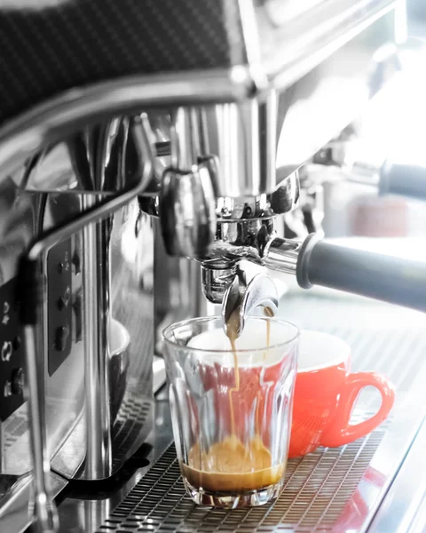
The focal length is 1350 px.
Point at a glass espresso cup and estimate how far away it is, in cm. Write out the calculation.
Position in the image: (231, 408)
Edges: (218, 317), (234, 507)
Span in the image = sqrt((234 - 218)^2 + (507 - 317)^2) = 191 px
Real span ≈ 9.8 cm
Distance from the camera = focal length * real span / span in the image = 1350 * 9.8 / 191 = 69.3 cm
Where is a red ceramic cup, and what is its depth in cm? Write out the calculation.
Position in the image: (330, 395)
Edges: (329, 447), (332, 335)
Span in the image = sqrt((332 - 329)^2 + (447 - 335)^2) = 112 px
Real span ≈ 6.2 cm
Distance from the camera = focal length * real span / span in the image = 1350 * 6.2 / 112 = 74.7 cm
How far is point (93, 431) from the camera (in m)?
0.732
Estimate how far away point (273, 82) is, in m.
0.535
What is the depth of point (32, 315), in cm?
54.5
